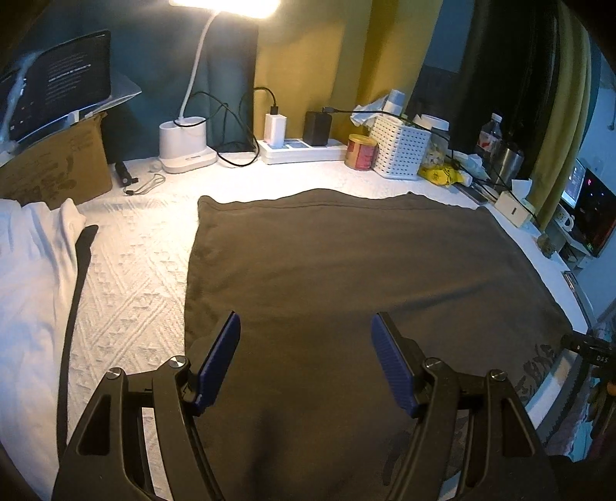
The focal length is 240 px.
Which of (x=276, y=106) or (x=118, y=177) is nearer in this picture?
(x=118, y=177)

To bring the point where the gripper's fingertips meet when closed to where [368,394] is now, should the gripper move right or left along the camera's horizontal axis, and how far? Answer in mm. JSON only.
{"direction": "right", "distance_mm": 45}

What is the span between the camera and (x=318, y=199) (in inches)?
12.15

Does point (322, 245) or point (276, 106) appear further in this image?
point (276, 106)

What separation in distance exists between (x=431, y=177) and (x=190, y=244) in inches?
19.22

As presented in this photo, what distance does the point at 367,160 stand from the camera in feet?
1.406

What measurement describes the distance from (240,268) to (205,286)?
0.034 m

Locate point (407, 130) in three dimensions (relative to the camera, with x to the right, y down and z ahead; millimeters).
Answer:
(185, -230, 364)

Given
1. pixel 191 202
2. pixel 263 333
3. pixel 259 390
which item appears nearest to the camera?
pixel 259 390

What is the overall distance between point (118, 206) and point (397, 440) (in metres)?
0.396

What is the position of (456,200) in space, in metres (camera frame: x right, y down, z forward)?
(0.317, -0.116, 0.420)

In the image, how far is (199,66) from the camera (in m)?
0.272

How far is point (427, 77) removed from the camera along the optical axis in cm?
60.3

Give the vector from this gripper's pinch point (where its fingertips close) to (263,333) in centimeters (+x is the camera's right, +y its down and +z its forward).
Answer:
(-3.0, 2.1, 3.2)

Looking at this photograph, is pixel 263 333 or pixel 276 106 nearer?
pixel 263 333

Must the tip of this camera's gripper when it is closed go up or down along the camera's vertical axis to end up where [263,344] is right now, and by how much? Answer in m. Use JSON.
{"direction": "down", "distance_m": 0.027}

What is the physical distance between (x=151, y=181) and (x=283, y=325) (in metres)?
0.316

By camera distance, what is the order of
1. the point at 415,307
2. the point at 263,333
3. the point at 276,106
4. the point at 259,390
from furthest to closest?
1. the point at 276,106
2. the point at 415,307
3. the point at 263,333
4. the point at 259,390

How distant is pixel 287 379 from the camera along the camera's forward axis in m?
0.145

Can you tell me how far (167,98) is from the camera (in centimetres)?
29.4

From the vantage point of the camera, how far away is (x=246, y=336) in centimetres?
16.0

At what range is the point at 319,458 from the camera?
0.351ft

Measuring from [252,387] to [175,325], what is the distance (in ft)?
0.269

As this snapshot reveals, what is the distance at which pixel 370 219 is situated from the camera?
1.004 feet

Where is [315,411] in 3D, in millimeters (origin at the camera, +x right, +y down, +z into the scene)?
(6, 103, 133)

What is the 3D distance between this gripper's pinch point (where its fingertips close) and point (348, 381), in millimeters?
68

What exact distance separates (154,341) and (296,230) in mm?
180
